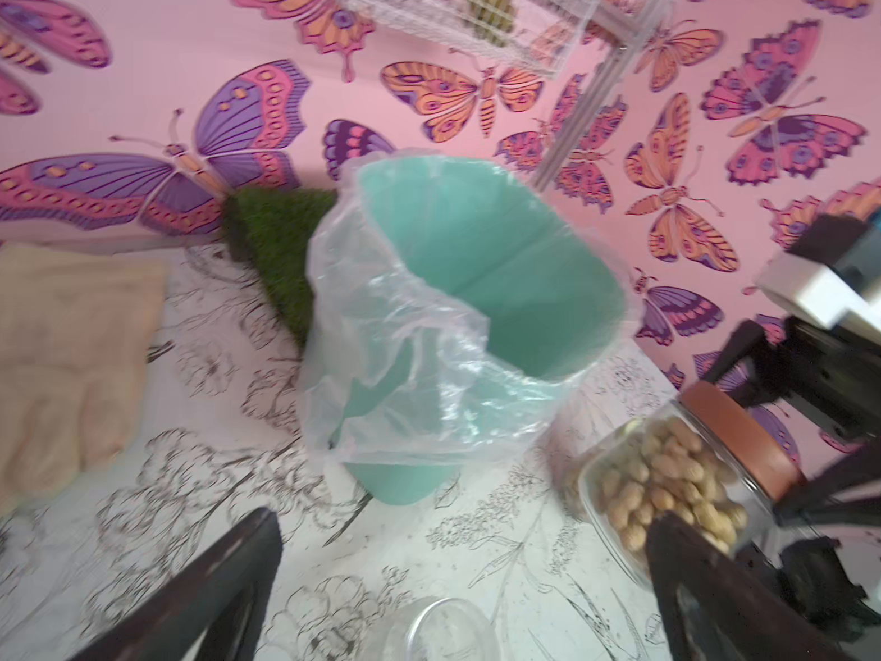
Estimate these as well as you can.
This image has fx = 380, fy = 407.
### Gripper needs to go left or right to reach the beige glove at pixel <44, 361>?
Going by the photo, left.

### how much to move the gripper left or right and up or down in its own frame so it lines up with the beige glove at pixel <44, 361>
The gripper should go 36.8 centimetres left and 9.3 centimetres down.

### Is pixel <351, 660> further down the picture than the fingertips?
Yes.

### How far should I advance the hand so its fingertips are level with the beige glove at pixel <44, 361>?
Approximately 21.6 centimetres.

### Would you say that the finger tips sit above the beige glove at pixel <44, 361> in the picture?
No.

